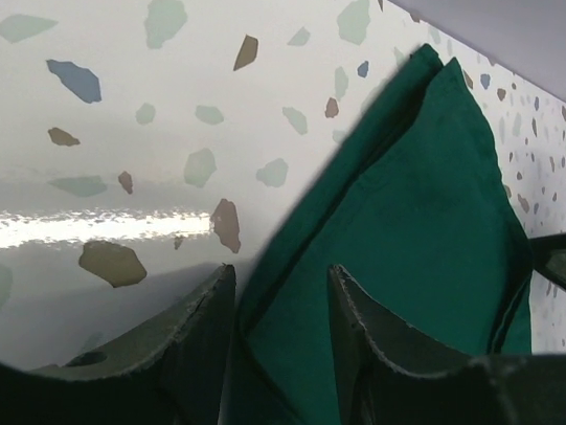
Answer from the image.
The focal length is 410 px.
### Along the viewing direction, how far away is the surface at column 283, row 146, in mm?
roughly 171 mm

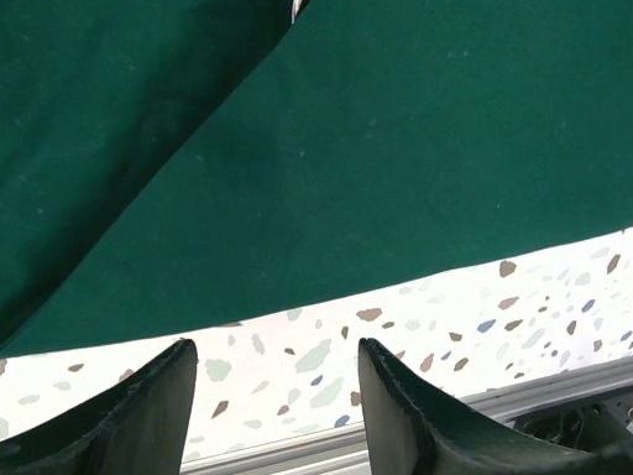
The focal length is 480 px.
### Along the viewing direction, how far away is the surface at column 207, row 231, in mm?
roughly 266 mm

